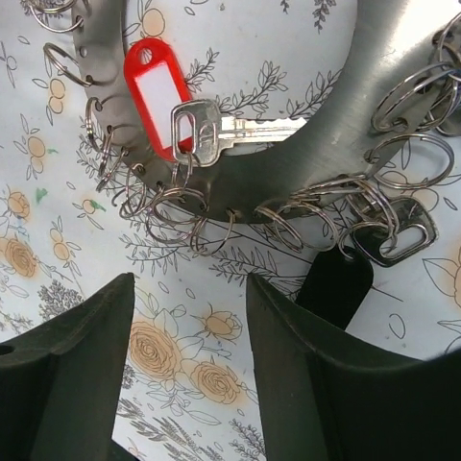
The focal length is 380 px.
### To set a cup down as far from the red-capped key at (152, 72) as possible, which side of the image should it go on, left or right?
right

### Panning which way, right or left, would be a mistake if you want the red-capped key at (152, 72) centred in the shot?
right

